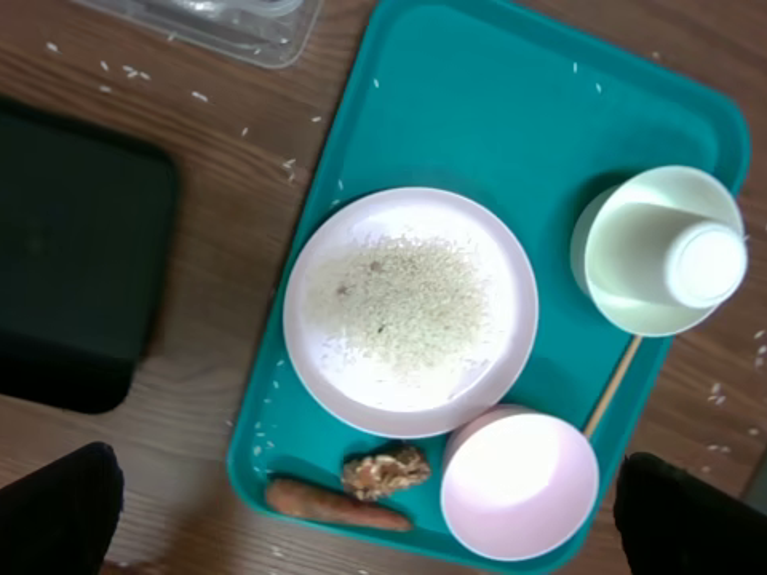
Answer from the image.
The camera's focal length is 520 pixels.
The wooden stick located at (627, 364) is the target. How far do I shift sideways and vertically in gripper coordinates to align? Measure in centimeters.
20.9 cm to the right, 16.8 cm down.
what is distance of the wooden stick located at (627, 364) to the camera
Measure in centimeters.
42.0 cm.
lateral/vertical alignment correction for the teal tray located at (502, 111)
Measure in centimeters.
9.7 cm to the right, 2.2 cm up.
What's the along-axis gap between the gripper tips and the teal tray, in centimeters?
32.7 cm.
